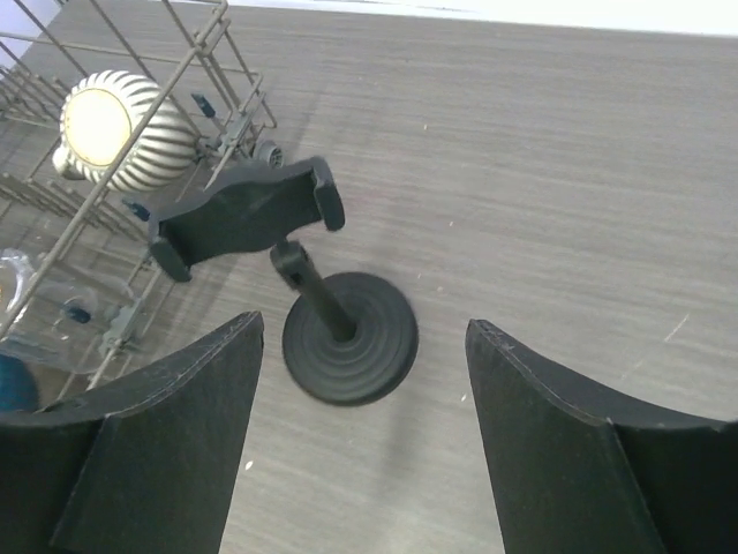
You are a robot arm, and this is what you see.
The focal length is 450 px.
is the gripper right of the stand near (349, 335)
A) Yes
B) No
A)
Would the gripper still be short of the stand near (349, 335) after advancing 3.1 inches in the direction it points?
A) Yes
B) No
A)
